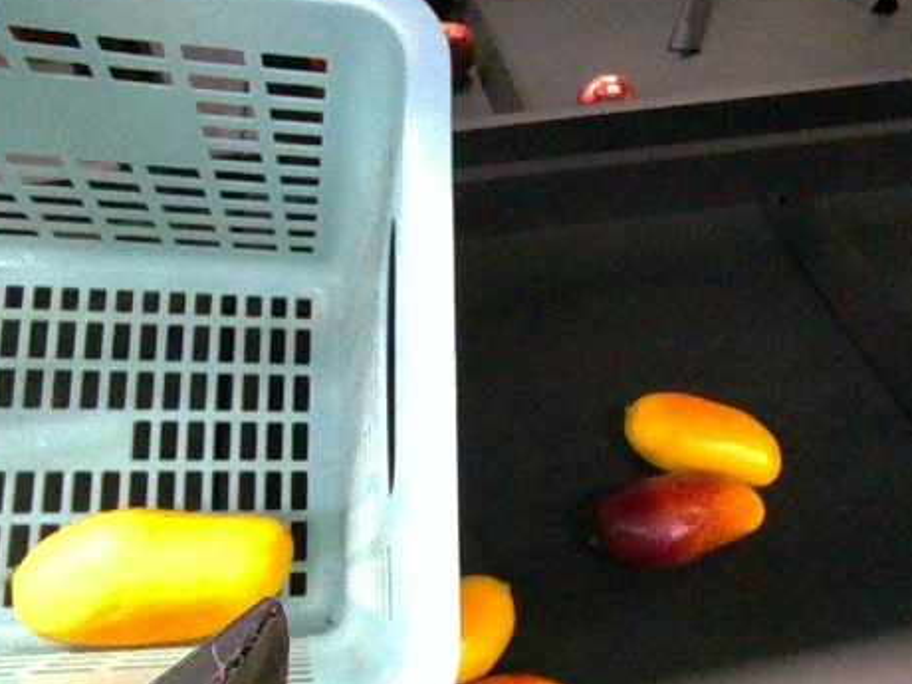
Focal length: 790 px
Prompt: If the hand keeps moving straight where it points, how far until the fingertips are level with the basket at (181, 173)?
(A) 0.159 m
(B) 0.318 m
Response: B

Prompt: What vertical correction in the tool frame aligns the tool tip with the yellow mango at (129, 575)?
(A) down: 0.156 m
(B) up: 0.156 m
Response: A

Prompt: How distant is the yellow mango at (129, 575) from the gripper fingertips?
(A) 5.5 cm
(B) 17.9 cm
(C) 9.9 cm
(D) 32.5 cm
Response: D

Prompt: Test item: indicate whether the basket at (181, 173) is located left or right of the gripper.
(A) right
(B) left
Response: B

